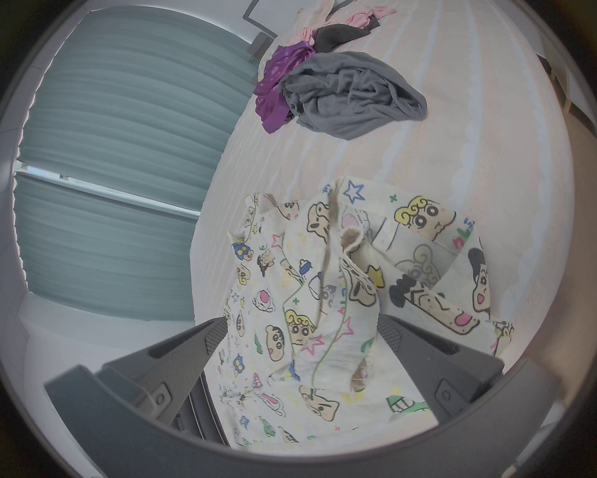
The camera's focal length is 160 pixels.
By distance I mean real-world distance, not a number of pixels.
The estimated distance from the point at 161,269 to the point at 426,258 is 82.6 inches.
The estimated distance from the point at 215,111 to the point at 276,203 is 59.0 inches.
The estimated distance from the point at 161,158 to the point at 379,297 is 66.7 inches.
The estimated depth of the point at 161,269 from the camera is 56.1 inches.
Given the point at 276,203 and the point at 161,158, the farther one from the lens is the point at 161,158.
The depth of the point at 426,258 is 4.1 inches.
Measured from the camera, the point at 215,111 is 42.9 inches away.
